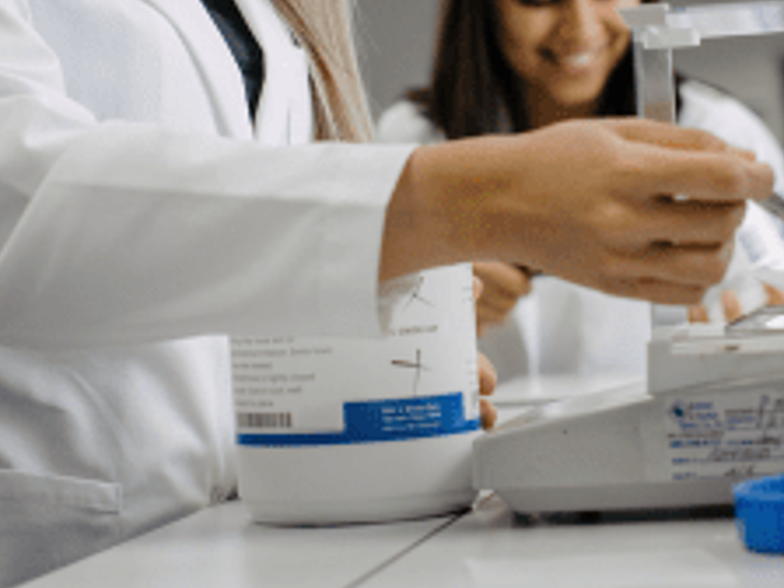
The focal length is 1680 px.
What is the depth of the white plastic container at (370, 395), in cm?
88.8
